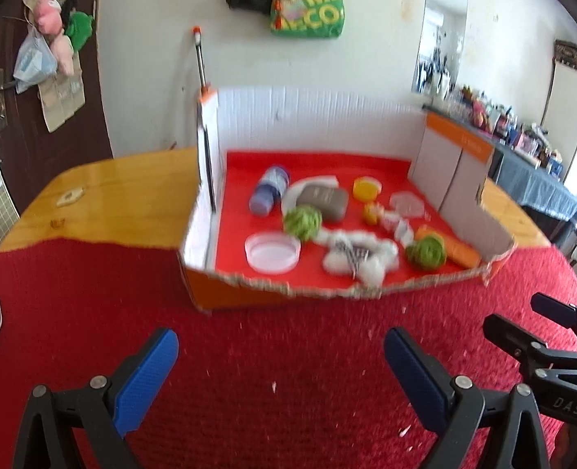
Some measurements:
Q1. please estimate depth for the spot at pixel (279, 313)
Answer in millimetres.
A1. Close to 154 mm.

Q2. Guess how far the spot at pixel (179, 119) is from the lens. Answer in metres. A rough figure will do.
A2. 1.19 m from the camera.

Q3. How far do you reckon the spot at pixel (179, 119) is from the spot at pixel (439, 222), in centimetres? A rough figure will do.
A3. 136 cm or so.

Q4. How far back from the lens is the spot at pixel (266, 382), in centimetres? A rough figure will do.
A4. It's 12 cm away.

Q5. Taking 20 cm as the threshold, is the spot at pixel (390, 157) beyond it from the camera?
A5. yep

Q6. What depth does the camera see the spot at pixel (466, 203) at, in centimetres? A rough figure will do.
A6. The depth is 24 cm.

